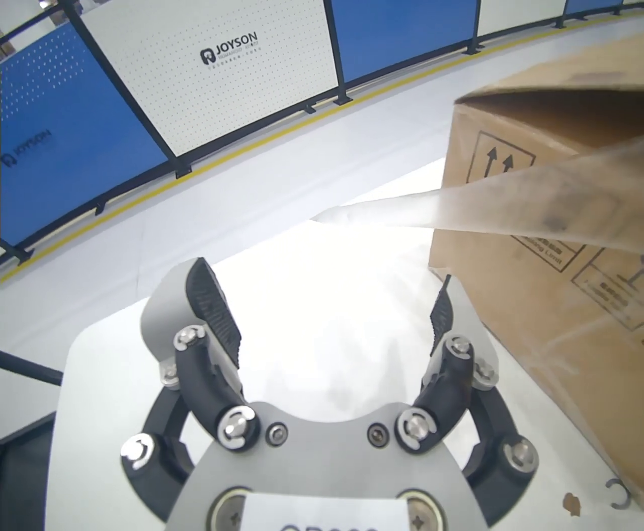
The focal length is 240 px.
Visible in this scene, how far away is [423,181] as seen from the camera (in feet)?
1.10

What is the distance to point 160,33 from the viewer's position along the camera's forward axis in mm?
1316

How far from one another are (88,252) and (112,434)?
6.476ft

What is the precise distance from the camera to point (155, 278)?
1.26 m

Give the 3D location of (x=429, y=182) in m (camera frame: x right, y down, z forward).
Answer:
(0.140, -0.114, 0.330)

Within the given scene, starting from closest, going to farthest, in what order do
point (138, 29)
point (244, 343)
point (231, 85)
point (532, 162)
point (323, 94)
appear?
1. point (532, 162)
2. point (244, 343)
3. point (138, 29)
4. point (231, 85)
5. point (323, 94)

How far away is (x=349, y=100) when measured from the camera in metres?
2.04

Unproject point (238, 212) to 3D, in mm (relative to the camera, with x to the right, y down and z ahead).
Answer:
(-544, -320, 1445)

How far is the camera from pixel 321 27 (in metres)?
1.64

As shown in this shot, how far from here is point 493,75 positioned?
177.5 cm

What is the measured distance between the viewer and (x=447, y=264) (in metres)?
0.22

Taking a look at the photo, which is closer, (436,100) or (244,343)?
(244,343)

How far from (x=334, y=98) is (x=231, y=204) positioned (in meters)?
1.38

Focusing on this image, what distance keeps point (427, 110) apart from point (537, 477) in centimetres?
203.0

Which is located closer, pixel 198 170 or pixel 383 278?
pixel 383 278

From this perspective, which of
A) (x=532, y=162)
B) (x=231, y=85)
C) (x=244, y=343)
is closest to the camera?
(x=532, y=162)

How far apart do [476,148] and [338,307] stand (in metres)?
0.18

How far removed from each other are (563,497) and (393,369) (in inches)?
5.48

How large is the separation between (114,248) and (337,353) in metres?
1.93

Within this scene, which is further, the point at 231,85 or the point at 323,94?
the point at 323,94

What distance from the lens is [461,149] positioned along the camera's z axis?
5.46 inches

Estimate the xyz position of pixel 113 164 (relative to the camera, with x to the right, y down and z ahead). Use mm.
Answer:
(-1565, -733, 1662)

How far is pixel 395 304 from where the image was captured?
0.24m
